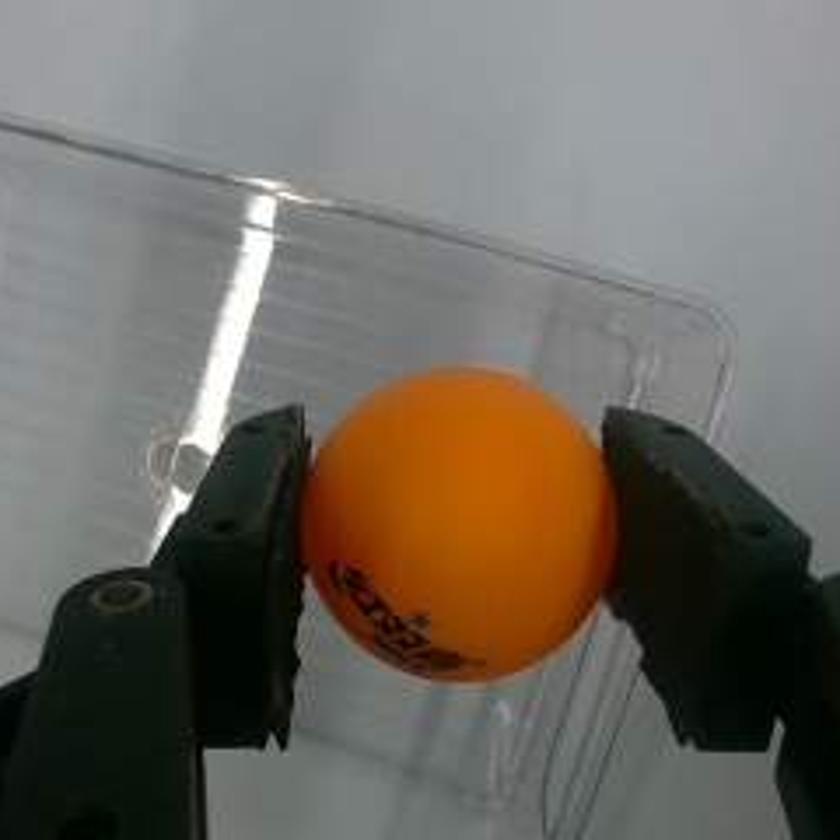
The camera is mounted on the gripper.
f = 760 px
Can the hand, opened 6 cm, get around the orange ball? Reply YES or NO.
YES
